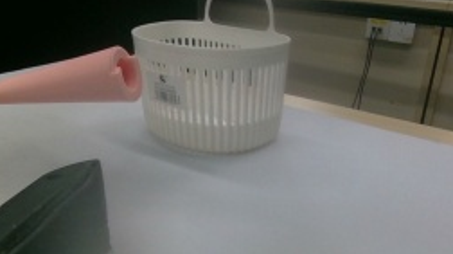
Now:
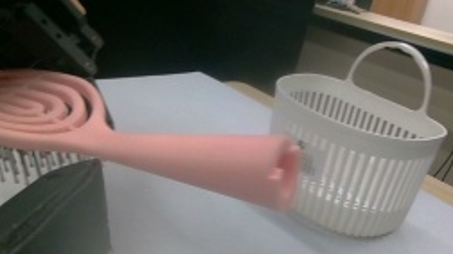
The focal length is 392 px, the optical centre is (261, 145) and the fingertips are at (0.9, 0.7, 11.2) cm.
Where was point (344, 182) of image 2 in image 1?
[208, 103]
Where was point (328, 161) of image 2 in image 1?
[189, 86]
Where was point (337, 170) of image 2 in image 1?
[199, 93]
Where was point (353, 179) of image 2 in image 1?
[216, 97]
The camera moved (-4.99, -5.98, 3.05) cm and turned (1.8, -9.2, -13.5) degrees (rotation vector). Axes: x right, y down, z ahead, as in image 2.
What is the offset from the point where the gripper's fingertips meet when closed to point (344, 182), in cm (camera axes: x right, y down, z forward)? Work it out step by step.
Match in image 1: (208, 103)
Lens distortion: small
With the camera's turn undone = (208, 103) rotated by (-1.8, 9.2, 13.5) degrees = (280, 112)
Shift in y = 112 - 182 = -70 px
Pixels from centre = 112 - 145 = -33 px
Depth = (focal length * move down - pixels from centre * move ahead) / shift = (392 * (-5.98) - (-33) * 3.05) / (-70) = (-2344.16 - (-100.65)) / (-70) = -2243.51 / (-70) = 32.1 cm
Right of the camera = (x - centre x) * depth / focal length = (344 - 261) * 32.1 / 392 = 6.8 cm
Down from the camera = (y - centre y) * depth / focal length = (182 - 145) * 32.1 / 392 = 3.0 cm
From the fingertips = (right, down, depth) - fingertips = (6.8, 3.0, 32.1) - (0.9, 0.7, 11.2) = (5.9, 2.3, 20.9) cm
Between the fingers? no
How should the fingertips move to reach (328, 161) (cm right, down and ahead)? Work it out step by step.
Match in image 1: (189, 86)
Lens distortion: small
With the camera's turn undone = (189, 86) rotated by (-1.8, 9.2, 13.5) degrees = (266, 92)
Shift in y = 92 - 161 = -69 px
Pixels from centre = 92 - 145 = -53 px
Depth = (focal length * move down - pixels from centre * move ahead) / shift = (392 * (-5.98) - (-53) * 3.05) / (-69) = (-2344.16 - (-161.65)) / (-69) = -2182.51 / (-69) = 31.6 cm
Right of the camera = (x - centre x) * depth / focal length = (328 - 261) * 31.6 / 392 = 5.4 cm
Down from the camera = (y - centre y) * depth / focal length = (161 - 145) * 31.6 / 392 = 1.3 cm
From the fingertips = (right, down, depth) - fingertips = (5.4, 1.3, 31.6) - (0.9, 0.7, 11.2) = (4.5, 0.6, 20.4) cm
Between the fingers? no
